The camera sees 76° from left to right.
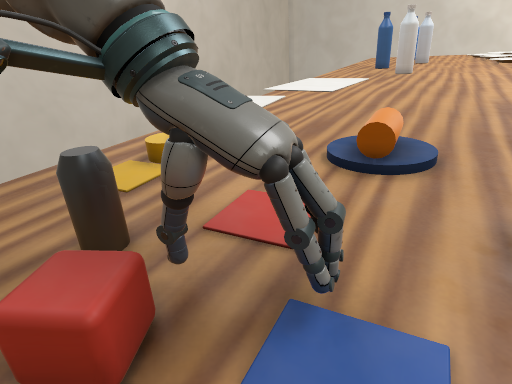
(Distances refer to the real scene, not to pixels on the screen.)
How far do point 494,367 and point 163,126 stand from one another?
23.1 cm

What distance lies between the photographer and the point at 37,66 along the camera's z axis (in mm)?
171

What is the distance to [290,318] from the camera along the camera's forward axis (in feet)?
0.71

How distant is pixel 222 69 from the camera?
13.557 feet

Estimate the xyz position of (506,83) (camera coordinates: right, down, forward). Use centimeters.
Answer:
(87.1, -37.7, 114.1)

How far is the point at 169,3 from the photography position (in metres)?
3.19

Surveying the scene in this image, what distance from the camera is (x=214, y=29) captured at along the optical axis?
387.2 centimetres

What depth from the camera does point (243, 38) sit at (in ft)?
14.66

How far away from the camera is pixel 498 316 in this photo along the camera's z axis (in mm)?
212

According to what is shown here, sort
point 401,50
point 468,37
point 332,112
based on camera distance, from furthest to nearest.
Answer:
point 468,37 > point 401,50 > point 332,112

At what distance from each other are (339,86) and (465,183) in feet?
3.19

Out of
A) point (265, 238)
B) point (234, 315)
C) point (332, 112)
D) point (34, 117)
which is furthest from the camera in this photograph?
point (34, 117)

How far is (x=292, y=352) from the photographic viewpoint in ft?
0.63

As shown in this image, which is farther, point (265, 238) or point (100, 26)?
point (265, 238)

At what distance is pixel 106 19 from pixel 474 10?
19.200 ft

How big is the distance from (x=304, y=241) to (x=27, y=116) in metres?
2.60

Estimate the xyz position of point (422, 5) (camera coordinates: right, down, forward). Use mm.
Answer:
(2418, -2708, 4765)

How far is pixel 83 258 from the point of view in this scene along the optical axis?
200mm

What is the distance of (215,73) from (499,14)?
391.8 centimetres

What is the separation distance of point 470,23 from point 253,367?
19.296 ft

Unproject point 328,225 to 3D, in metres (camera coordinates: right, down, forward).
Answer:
(0.045, 0.021, 0.203)

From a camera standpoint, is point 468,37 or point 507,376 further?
point 468,37

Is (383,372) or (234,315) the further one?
(234,315)
